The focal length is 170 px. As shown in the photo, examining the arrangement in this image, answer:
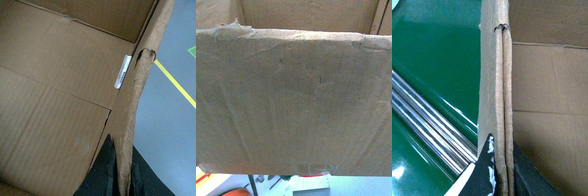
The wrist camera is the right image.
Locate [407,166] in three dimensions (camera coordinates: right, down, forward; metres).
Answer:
(-0.162, 0.135, 0.312)

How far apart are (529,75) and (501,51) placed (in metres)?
0.237

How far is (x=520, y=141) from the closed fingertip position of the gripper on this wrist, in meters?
0.168

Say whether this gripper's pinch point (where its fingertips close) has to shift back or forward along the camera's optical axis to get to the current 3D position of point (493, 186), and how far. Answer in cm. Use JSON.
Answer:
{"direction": "back", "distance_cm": 3.8}

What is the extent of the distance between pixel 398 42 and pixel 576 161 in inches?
20.60

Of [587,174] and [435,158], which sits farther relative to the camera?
[435,158]

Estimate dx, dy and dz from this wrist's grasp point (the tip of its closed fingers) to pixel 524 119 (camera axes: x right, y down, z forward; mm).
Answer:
(53, 11, 174)

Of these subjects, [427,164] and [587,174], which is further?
[427,164]

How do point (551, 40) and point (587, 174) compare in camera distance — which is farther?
point (551, 40)

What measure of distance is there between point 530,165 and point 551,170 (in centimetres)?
20.3

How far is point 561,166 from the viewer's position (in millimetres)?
244

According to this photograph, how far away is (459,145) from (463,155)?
2.3cm

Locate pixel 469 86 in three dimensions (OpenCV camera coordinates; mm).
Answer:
(-50, -28, 410)

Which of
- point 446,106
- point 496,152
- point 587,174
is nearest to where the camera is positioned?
point 496,152

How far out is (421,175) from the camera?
0.310 meters

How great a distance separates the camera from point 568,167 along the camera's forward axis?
244 mm

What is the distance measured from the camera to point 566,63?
32.9 centimetres

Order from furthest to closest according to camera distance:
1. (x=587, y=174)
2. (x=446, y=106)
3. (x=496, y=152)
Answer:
(x=446, y=106) > (x=587, y=174) > (x=496, y=152)

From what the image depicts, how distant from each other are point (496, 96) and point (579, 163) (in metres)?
0.232

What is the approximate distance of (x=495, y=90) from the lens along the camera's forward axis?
0.269 ft

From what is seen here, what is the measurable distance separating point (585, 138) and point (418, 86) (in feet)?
1.226

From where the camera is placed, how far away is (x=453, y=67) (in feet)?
1.411

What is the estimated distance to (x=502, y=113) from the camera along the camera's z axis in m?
0.078

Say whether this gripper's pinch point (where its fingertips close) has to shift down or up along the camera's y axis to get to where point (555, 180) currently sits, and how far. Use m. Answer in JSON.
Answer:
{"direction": "down", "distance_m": 0.093}

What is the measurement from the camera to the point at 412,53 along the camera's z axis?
44.9 centimetres

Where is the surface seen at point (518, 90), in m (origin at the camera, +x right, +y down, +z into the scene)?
(0.051, -0.014, 0.300)

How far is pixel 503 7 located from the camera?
0.099 metres
